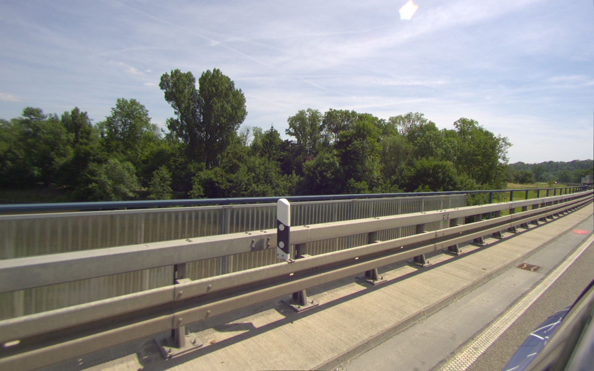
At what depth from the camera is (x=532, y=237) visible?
7.62 metres

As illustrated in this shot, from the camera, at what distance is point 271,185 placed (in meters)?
69.7

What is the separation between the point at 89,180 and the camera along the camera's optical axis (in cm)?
7687

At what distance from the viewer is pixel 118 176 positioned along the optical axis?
7033cm

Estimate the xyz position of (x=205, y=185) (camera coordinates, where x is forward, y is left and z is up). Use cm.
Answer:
(6934, 1973, -73)

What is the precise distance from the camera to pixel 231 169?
2910 inches

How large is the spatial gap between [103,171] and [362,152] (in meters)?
57.9

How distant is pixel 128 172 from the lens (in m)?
71.0

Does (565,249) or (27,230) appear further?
(565,249)

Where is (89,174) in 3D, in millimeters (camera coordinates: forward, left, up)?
(76877, 50987, 1831)

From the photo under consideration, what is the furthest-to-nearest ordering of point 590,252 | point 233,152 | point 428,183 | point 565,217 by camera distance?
1. point 233,152
2. point 428,183
3. point 565,217
4. point 590,252

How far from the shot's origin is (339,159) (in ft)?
211

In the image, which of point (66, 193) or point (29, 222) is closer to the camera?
point (29, 222)

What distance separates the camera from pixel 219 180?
231 ft

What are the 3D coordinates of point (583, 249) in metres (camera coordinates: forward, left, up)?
(6.91, -6.52, -1.47)

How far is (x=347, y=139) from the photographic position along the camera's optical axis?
62690 millimetres

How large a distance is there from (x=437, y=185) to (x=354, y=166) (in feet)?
59.5

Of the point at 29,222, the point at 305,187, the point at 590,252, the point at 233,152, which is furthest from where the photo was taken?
the point at 233,152

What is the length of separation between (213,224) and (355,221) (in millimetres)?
65886

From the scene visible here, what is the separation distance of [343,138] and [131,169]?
49026 millimetres

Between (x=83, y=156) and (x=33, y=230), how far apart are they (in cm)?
9163

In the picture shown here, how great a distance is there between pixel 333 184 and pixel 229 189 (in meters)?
24.3

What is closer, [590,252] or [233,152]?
[590,252]
